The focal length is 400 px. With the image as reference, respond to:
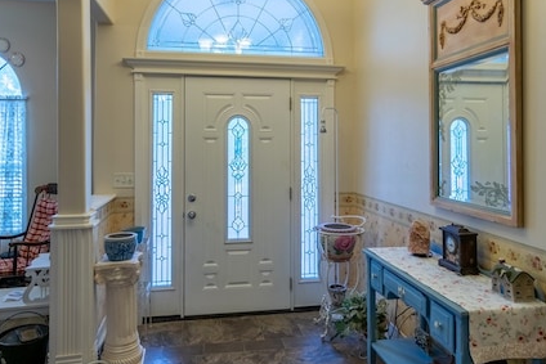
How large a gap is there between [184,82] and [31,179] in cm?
217

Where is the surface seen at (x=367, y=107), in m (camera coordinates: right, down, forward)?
(0.81, -0.64, 3.42)

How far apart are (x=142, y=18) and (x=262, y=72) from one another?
1.10m

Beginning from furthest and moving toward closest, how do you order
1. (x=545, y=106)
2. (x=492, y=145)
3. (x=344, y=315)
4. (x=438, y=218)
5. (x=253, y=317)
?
(x=253, y=317)
(x=344, y=315)
(x=438, y=218)
(x=492, y=145)
(x=545, y=106)

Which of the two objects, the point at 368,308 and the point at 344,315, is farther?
the point at 344,315

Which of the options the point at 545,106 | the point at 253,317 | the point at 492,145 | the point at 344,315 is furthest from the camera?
the point at 253,317

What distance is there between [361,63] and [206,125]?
1.47m

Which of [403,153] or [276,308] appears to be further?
[276,308]

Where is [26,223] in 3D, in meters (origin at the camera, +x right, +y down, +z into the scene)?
(-2.63, 0.43, 4.36)

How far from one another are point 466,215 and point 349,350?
1.40 meters

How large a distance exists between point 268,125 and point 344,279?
1.57 meters

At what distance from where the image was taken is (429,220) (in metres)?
2.50

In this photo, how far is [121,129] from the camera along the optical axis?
11.0ft

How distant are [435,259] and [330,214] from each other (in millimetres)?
1490

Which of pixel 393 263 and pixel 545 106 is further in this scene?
pixel 393 263

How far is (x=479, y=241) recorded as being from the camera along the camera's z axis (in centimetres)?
205

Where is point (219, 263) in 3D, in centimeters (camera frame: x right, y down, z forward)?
(-47, 70, 358)

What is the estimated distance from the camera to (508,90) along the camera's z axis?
1.79 m

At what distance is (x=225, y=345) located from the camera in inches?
120

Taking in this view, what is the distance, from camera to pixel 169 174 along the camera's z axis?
3452 millimetres

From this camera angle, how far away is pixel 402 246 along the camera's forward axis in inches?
110

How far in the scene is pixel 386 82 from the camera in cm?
305

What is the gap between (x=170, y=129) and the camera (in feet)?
11.3
